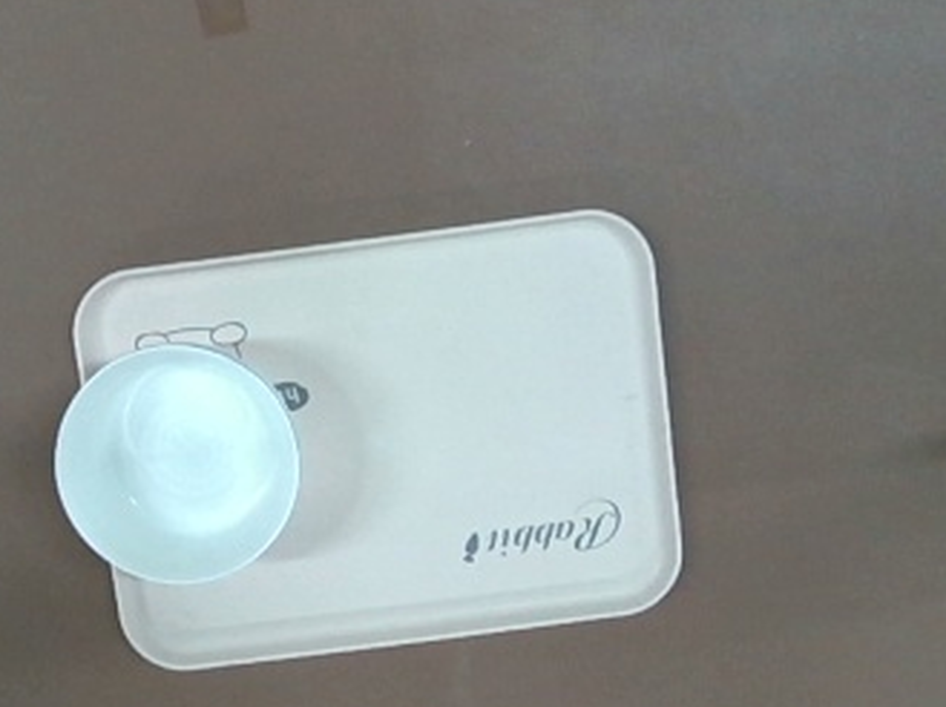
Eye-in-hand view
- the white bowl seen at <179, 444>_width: 118 mm.
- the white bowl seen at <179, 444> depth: 581 mm.
